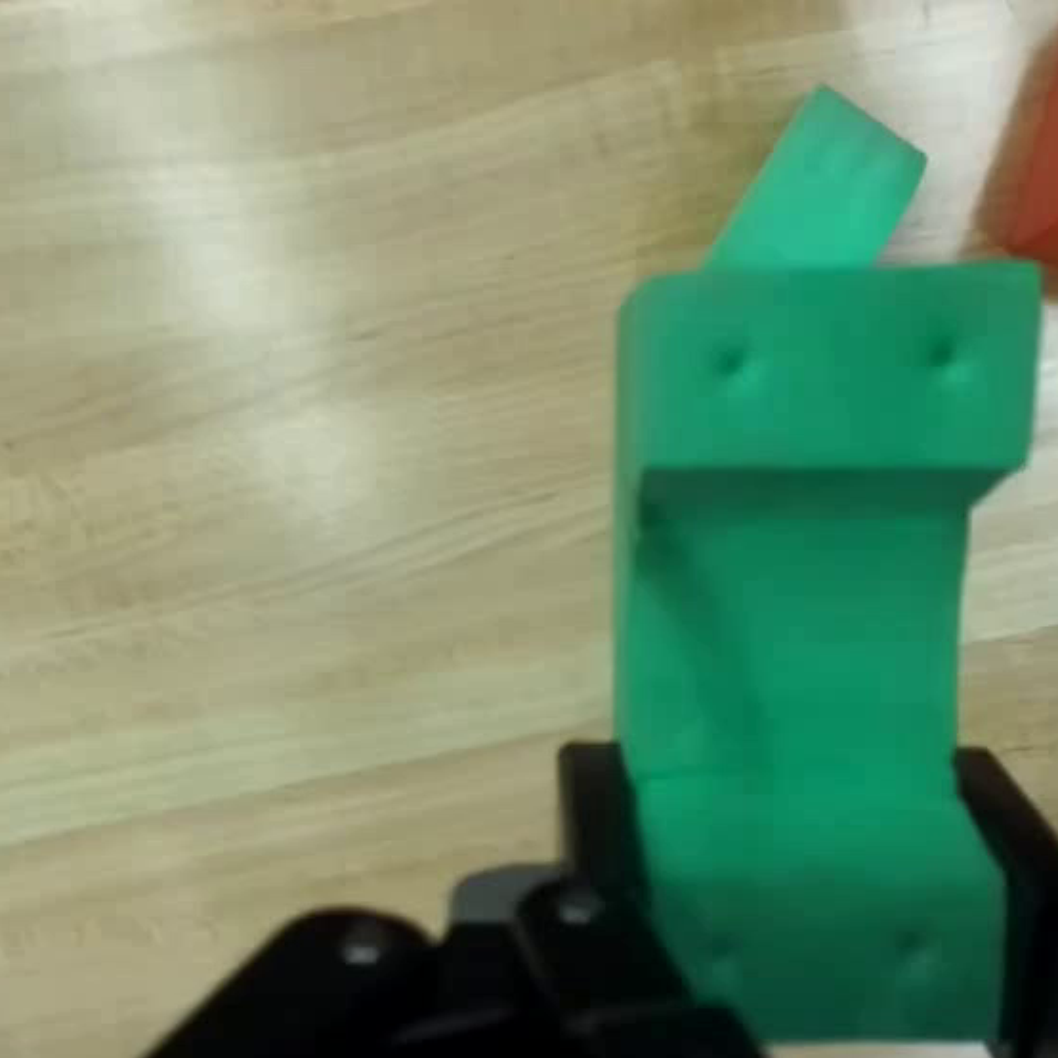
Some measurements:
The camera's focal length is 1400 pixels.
[INFO] the green notched block at [806, 612] size along longest axis: 7.7 cm.
[INFO] the green notched block at [806, 612] width: 3.7 cm.
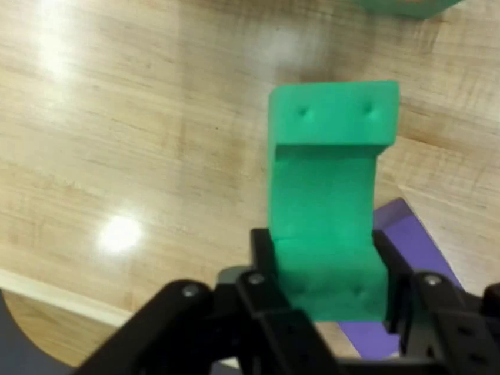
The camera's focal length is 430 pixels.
[INFO] the small green arch at [327, 200] size along longest axis: 7.7 cm.
[INFO] the small green arch at [327, 200] width: 3.7 cm.
